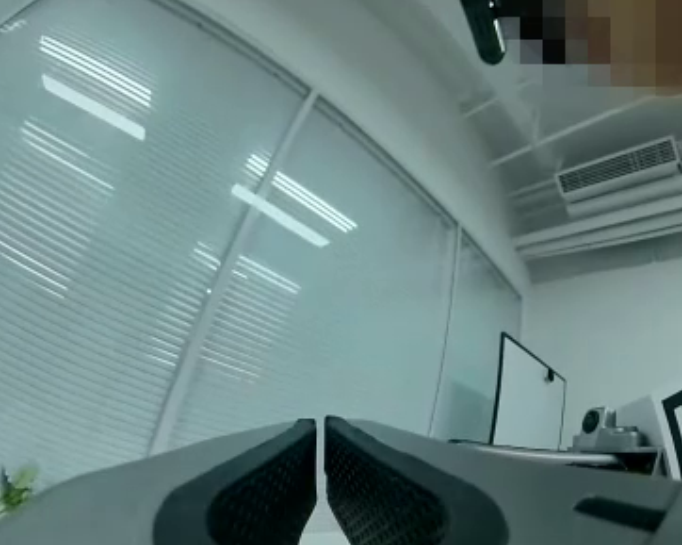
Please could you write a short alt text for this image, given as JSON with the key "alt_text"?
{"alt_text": "Low-angle gripper camera view of a white room with large glass panels and a dark-framed board"}
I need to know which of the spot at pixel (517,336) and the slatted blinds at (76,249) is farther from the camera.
the spot at pixel (517,336)
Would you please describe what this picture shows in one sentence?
A tilted, upward-looking view from a gripper shows a bright room with tall glass panels reflecting ceiling lights, a white board with a dark frame, and a vented unit high up near the ceiling.
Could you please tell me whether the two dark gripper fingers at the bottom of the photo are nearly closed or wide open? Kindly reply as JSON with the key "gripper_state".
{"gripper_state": "nearly closed"}
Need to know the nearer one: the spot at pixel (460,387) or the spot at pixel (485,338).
the spot at pixel (460,387)
